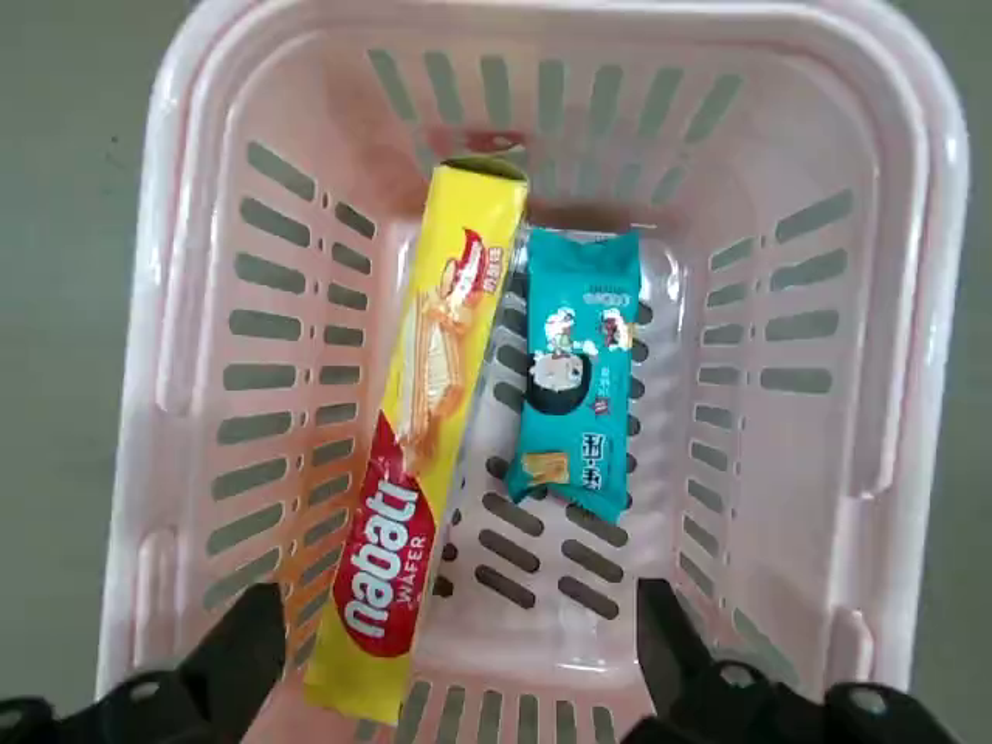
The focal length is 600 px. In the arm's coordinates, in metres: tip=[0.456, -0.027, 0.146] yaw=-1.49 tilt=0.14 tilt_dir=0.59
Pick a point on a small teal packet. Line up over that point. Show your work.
Small teal packet: at (578, 368)
Going straight down, the gripper lands at: (501, 486)
Error right in the picture ≈ 0.036 m
Error up in the picture ≈ 0.058 m
Picture right, in the arm's axes = (cos(yaw), sin(yaw)) = (cos(-1.49), sin(-1.49)) = (0.081, -0.997)
Picture up, in the arm's axes = (-sin(yaw), cos(yaw)) = (0.997, 0.081)
Move = error right × picture right + error up × picture up = 0.036 × (0.081, -0.997) + 0.058 × (0.997, 0.081) = (0.061, -0.031) m
New position = tip + move = (0.456, -0.027) + (0.061, -0.031) = (0.517, -0.058) m
Length of the move = √(0.061² + (-0.031)²) = 0.068 m
Lined up before moving (within 0.02 m)? 0.068 ≥ 0.02, so no
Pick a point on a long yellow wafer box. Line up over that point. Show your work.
Long yellow wafer box: at (425, 419)
Going straight down, the gripper lands at: (501, 486)
Error right in the picture ≈ -0.020 m
Error up in the picture ≈ 0.041 m
Picture right, in the arm's axes = (cos(yaw), sin(yaw)) = (cos(-1.49), sin(-1.49)) = (0.081, -0.997)
Picture up, in the arm's axes = (-sin(yaw), cos(yaw)) = (0.997, 0.081)
Move = error right × picture right + error up × picture up = -0.020 × (0.081, -0.997) + 0.041 × (0.997, 0.081) = (0.039, 0.023) m
New position = tip + move = (0.456, -0.027) + (0.039, 0.023) = (0.495, -0.004) m
Length of the move = √(0.039² + 0.023²) = 0.045 m
Lined up before moving (within 0.02 m)? 0.045 ≥ 0.02, so no
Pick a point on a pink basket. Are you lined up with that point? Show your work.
Pink basket: at (907, 202)
Going straight down, the gripper lands at: (501, 486)
Error right in the picture ≈ 0.107 m
Error up in the picture ≈ 0.096 m
Picture right, in the arm's axes = (cos(yaw), sin(yaw)) = (cos(-1.49), sin(-1.49)) = (0.081, -0.997)
Picture up, in the arm's axes = (-sin(yaw), cos(yaw)) = (0.997, 0.081)
Move = error right × picture right + error up × picture up = 0.107 × (0.081, -0.997) + 0.096 × (0.997, 0.081) = (0.104, -0.099) m
New position = tip + move = (0.456, -0.027) + (0.104, -0.099) = (0.560, -0.126) m
Length of the move = √(0.104² + (-0.099)²) = 0.144 m
Lined up (within 0.02 m)? 0.144 ≥ 0.02, so no
